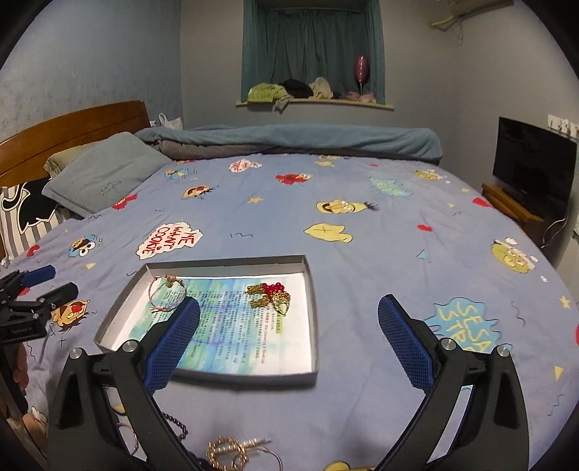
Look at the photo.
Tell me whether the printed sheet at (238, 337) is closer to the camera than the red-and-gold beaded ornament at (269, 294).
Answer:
yes
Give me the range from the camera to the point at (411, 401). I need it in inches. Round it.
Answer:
I'd say 6 in.
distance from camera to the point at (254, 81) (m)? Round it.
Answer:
I'd say 1.94 m.
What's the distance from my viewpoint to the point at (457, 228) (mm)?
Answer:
Roughly 431 mm.
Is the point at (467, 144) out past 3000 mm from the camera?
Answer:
no
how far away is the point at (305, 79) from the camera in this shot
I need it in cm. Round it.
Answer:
Around 221 cm.
